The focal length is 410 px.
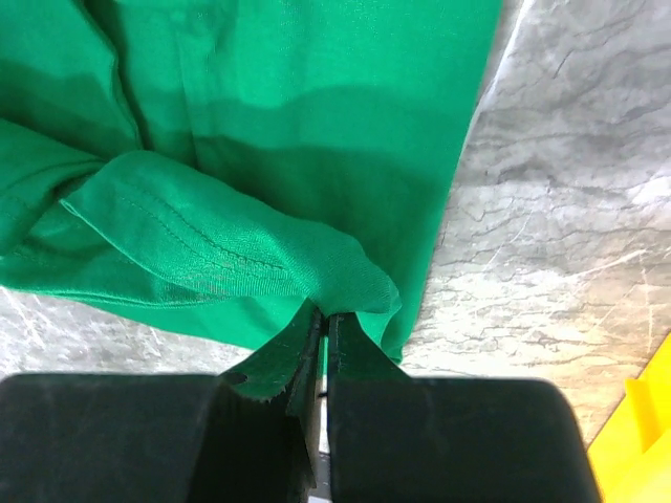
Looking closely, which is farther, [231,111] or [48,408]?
[231,111]

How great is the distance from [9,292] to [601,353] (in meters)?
0.421

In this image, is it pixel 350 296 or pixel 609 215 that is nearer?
pixel 350 296

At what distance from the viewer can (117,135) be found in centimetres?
18.0

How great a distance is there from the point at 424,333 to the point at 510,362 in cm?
5.1

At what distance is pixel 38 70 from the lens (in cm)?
16.7

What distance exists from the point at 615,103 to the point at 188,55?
0.481ft

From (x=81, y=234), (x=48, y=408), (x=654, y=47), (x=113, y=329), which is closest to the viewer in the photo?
(x=48, y=408)

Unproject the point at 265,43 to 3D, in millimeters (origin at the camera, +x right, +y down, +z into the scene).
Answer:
(-26, -70, 138)

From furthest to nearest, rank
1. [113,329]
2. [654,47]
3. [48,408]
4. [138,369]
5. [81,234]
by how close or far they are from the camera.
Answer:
[138,369] → [113,329] → [81,234] → [654,47] → [48,408]

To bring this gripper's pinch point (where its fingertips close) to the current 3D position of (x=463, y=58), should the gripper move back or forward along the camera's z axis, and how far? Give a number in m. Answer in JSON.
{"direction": "back", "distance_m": 0.021}

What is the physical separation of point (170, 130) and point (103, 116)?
0.100 feet

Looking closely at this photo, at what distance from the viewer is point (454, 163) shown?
0.504 ft

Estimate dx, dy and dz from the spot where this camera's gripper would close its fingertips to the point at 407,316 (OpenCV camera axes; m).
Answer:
(0.039, 0.017, 0.068)

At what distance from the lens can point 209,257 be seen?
0.145m

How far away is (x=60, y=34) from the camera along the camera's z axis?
0.152 meters

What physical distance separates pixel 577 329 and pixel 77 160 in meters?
0.242

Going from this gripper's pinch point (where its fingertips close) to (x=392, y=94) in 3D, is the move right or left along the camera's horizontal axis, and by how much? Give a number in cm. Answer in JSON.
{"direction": "right", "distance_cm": 2.2}

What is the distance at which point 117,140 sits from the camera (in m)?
0.182

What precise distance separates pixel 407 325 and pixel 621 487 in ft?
0.412

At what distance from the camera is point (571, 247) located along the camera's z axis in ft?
0.563

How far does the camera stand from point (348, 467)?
0.029 metres

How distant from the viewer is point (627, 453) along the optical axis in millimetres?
215

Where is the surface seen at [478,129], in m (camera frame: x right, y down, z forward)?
(0.049, -0.043, 0.148)

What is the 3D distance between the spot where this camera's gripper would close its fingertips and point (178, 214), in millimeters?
63

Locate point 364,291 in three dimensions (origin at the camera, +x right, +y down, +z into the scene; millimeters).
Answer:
(7, 14, 134)
